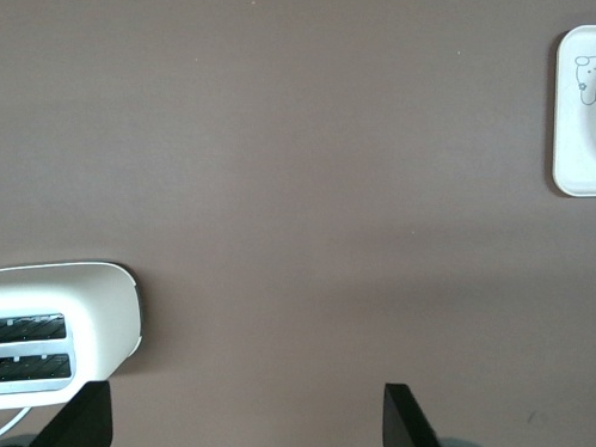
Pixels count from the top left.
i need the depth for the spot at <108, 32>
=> 58.6 centimetres, roughly.
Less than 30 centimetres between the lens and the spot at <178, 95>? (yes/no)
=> No.
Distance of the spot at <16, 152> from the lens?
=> The camera is 58.5 centimetres from the spot at <16, 152>.
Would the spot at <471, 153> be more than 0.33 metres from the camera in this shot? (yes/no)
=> Yes.
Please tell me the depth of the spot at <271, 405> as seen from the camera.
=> I'd estimate 62.5 centimetres.
